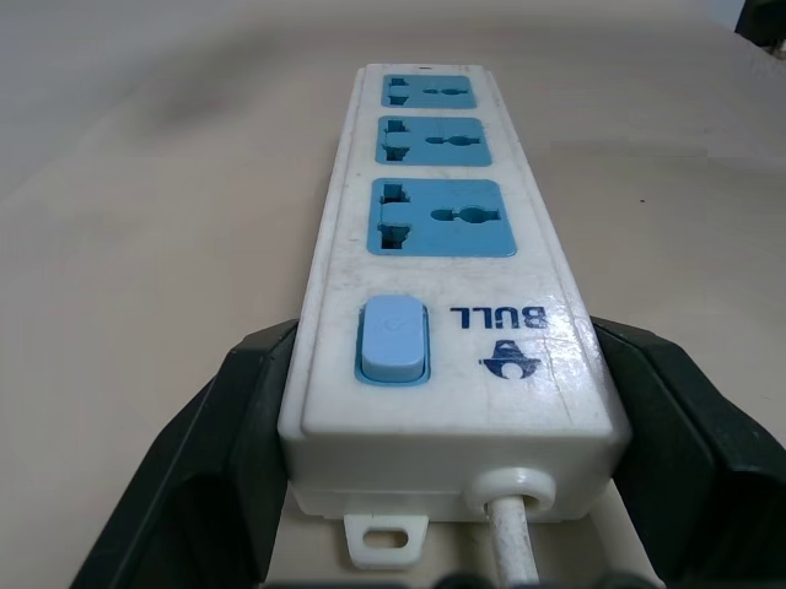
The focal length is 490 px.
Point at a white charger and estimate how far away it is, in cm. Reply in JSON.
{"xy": [451, 395], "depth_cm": 7.7}
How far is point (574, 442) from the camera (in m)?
0.07
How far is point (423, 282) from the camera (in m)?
0.10
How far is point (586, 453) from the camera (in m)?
0.07
